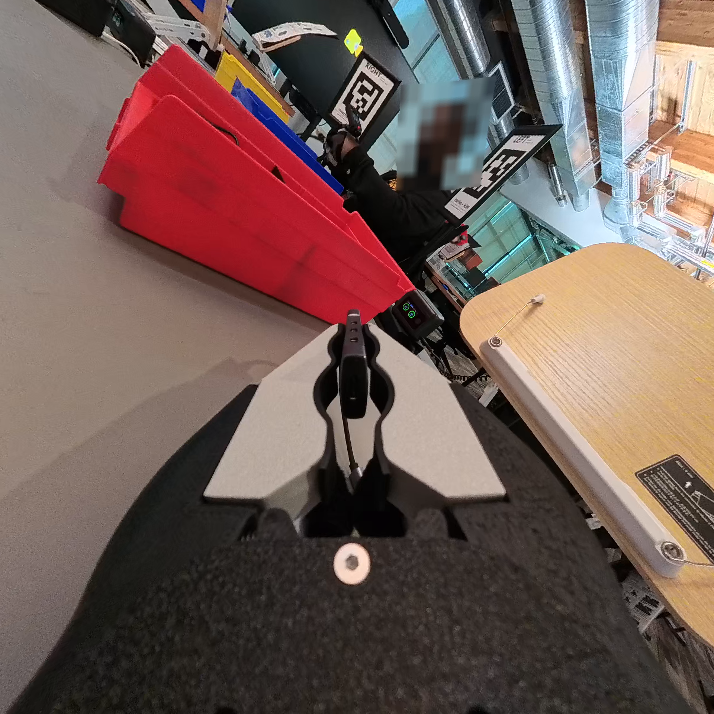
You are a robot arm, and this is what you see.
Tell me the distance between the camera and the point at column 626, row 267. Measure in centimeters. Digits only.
33.6

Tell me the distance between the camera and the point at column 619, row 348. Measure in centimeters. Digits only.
29.3

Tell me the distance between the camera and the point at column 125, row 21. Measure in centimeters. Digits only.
55.9

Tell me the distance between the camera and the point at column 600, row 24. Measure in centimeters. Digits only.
240.1

